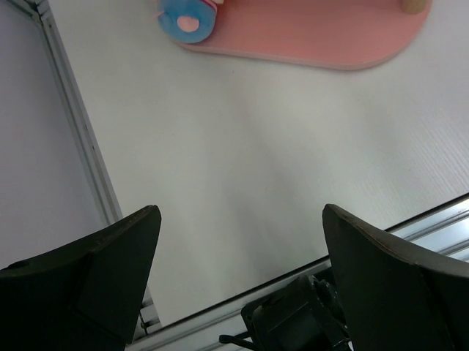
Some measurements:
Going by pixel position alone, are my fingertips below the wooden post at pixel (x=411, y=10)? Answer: yes
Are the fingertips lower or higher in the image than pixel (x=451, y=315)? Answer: higher
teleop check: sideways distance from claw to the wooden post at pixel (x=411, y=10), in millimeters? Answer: 209 millimeters to the right
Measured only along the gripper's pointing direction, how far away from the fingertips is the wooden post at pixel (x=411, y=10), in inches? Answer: 11.8 inches
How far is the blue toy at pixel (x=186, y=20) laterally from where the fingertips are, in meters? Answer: 0.073 meters to the left
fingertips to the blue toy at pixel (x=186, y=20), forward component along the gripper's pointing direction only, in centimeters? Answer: 32.0 centimeters
